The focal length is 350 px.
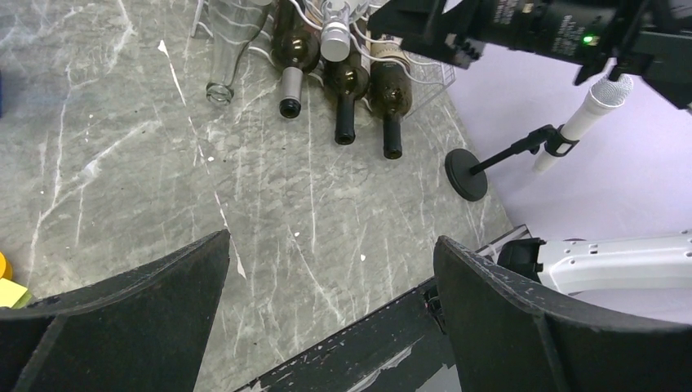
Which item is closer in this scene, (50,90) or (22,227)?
(22,227)

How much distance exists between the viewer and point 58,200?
33.1 cm

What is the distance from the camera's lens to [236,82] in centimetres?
49.5

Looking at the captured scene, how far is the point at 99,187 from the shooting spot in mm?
353

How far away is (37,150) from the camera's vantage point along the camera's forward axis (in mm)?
335

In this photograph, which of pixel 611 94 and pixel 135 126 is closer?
pixel 135 126

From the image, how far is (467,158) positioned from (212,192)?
531 millimetres

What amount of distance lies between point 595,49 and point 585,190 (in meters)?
0.50

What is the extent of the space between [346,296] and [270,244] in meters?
0.12

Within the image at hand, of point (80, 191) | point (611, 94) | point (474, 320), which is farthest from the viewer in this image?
point (611, 94)

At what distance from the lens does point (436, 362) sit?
1.667ft

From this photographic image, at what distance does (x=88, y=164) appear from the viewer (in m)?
0.35

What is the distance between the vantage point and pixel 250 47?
0.51 metres

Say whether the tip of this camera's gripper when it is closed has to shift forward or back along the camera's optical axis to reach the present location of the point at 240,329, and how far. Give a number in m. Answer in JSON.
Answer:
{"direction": "forward", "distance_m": 0.230}

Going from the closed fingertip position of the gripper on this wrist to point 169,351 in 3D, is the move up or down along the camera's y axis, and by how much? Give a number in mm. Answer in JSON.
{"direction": "down", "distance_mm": 26}

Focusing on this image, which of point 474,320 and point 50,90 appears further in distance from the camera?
point 50,90

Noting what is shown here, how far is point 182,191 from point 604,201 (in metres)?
0.73

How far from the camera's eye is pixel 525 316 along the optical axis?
0.243 ft

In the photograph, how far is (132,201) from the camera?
36.6 cm

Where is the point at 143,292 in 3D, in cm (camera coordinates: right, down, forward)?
(-5.0, 2.3, 8.6)

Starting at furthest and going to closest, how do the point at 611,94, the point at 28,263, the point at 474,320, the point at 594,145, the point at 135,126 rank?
the point at 594,145
the point at 611,94
the point at 135,126
the point at 28,263
the point at 474,320

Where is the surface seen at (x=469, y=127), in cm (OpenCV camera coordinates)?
(29.7, -16.8, 83.9)

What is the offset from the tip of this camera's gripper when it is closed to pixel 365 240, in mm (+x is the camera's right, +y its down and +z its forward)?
(37, 45, 374)

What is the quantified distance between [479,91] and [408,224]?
0.41 m

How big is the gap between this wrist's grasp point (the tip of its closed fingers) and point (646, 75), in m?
0.29

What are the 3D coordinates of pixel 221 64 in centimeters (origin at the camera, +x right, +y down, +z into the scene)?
(-15.8, -17.0, 44.7)

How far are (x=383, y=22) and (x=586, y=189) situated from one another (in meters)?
0.57
